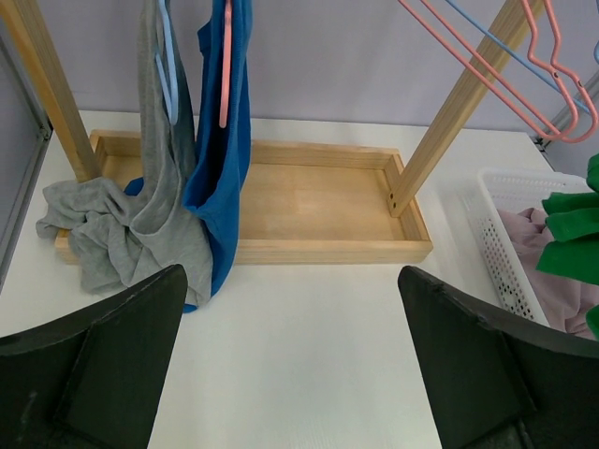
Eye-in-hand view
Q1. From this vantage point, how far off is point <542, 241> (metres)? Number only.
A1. 0.611

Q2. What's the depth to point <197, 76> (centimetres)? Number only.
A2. 68.7

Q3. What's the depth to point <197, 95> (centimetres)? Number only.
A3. 72.0

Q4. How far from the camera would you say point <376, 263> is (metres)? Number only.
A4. 0.628

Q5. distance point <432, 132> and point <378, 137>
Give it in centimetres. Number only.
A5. 27.9

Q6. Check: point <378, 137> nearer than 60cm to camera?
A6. nope

